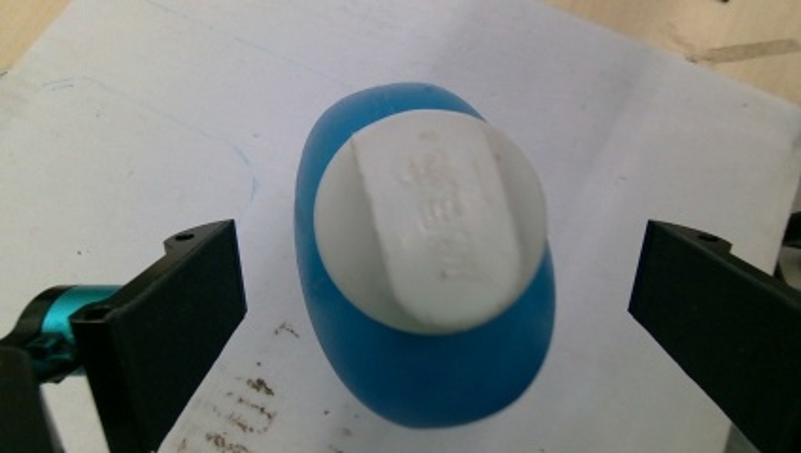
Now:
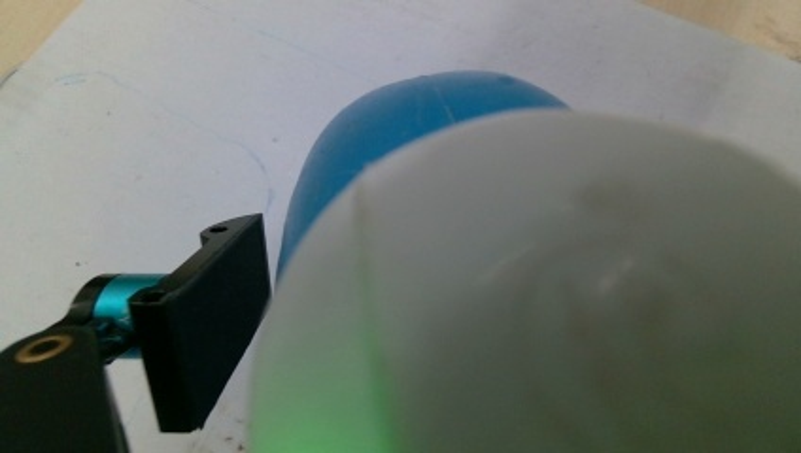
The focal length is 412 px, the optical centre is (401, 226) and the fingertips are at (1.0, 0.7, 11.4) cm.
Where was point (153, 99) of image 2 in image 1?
[140, 101]
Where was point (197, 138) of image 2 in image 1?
[183, 136]
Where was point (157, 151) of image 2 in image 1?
[147, 149]
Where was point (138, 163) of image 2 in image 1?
[130, 160]
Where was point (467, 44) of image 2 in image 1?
[421, 48]
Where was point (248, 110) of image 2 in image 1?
[229, 110]
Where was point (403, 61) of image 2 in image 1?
[366, 64]
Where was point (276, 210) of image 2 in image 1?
[262, 196]
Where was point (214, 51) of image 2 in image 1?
[194, 57]
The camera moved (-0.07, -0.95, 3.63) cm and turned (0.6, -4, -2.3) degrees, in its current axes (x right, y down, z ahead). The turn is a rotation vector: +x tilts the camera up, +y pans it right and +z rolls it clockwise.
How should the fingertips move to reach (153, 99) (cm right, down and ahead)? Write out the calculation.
Same point in image 1: (140, 101)
Lens distortion: small
With the camera's turn undone = (140, 101) rotated by (-0.6, 4, 2.3) degrees = (184, 101)
Shift in x = 184 − 153 = 31 px
Pixels from centre = 184 − 401 = -217 px
Depth = (focal length × move right − pixels from centre × move ahead) / shift = (412 × (-0.07) − (-217) × 3.63) / 31 = (-28.84 − (-787.71)) / 31 = 758.87 / 31 = 24.5 cm
Right of the camera ≈ -14.9 cm
Down from the camera ≈ -7.7 cm
Offset = (right, down, depth) − fingertips = (-14.9, -7.7, 24.5) − (1.0, 0.7, 11.4) = (-15.9, -8.4, 13.1) cm
Between the fingers? no
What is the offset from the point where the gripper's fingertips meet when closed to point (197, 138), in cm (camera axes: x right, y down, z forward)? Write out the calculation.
Same point in image 1: (183, 136)
Lens distortion: small
With the camera's turn undone = (183, 136) rotated by (-0.6, 4, 2.3) degrees = (223, 136)
Shift in x = 223 − 197 = 26 px
Pixels from centre = 223 − 401 = -178 px
Depth = (focal length × move right − pixels from centre × move ahead) / shift = (412 × (-0.07) − (-178) × 3.63) / 26 = (-28.84 − (-646.14)) / 26 = 617.3 / 26 = 23.7 cm
Right of the camera = (x − centre x) × depth / focal length = (197 − 401) × 23.7 / 412 = -11.7 cm
Down from the camera = (y − centre y) × depth / focal length = (138 − 226) × 23.7 / 412 = -5.1 cm
Offset = (right, down, depth) − fingertips = (-11.7, -5.1, 23.7) − (1.0, 0.7, 11.4) = (-12.7, -5.8, 12.3) cm
Between the fingers? no
